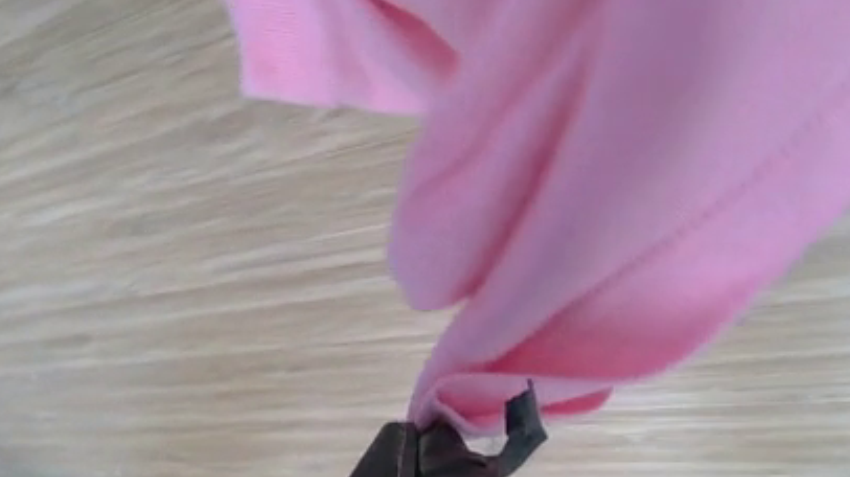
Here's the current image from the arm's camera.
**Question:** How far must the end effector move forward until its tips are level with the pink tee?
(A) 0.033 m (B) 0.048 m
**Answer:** B

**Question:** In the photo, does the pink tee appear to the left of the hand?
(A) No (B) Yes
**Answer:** A

